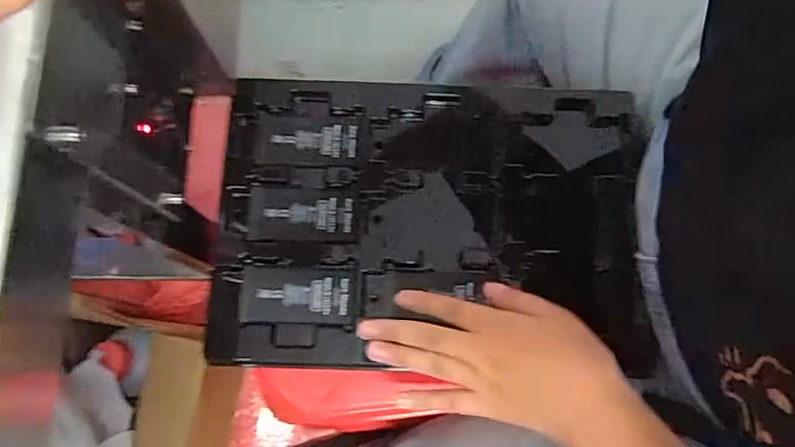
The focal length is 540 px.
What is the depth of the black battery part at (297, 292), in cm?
40.6
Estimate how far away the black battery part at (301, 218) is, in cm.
42.0
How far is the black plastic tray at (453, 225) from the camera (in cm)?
41.9
